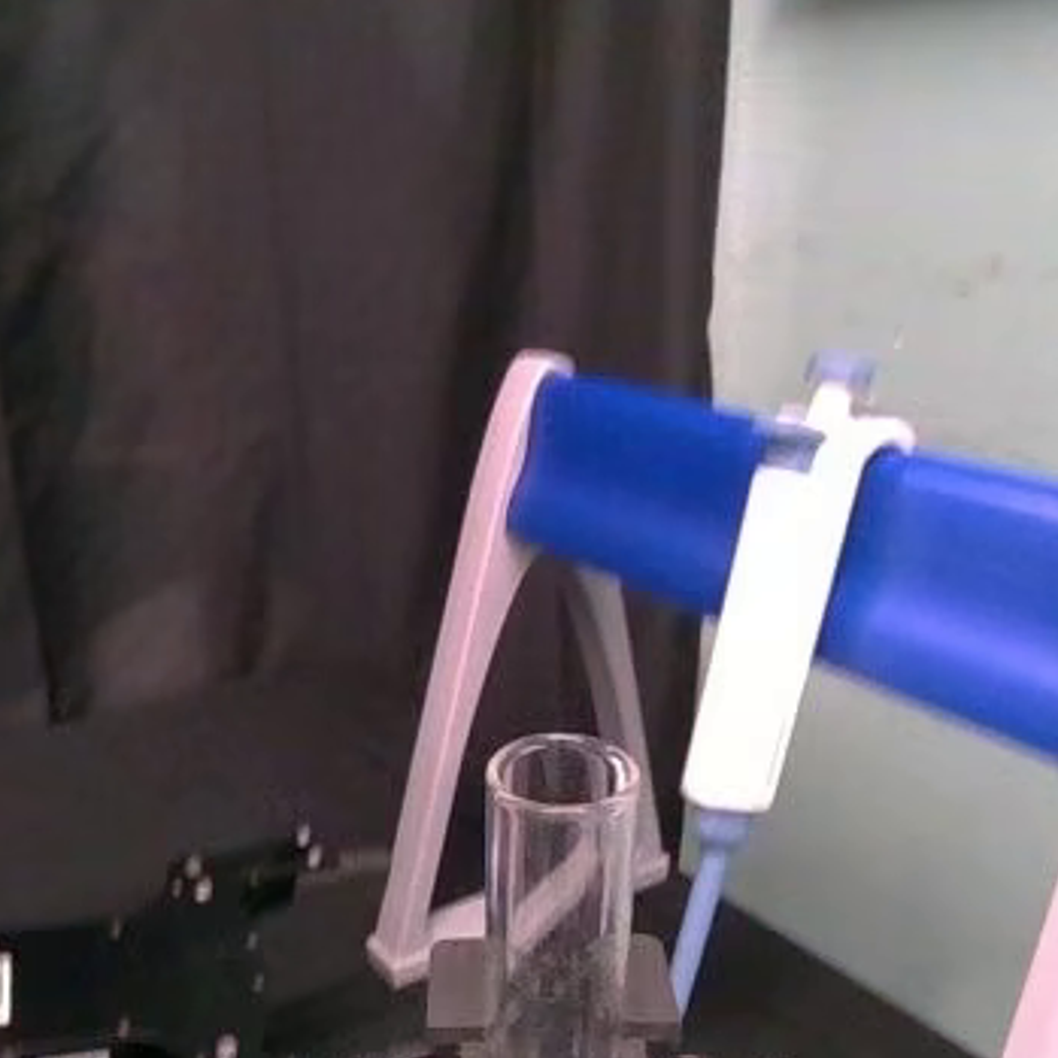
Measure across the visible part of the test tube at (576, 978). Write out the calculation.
Actual size: about 1.6 cm
Edges: (490, 976), (623, 980)
Size in pixels = sqrt((623 - 490)^2 + (980 - 976)^2) = 133 px
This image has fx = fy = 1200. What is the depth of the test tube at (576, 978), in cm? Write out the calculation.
Distance from the camera = focal length * actual size / size in pixels = 1200 * 1.6 / 133 = 14.4 cm
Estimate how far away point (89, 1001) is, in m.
0.360
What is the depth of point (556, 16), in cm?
77.8
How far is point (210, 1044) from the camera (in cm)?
35.7
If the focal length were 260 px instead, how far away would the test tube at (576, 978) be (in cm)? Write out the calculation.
Distance from the camera = focal length * actual size / size in pixels = 260 * 1.6 / 133 = 3.1 cm
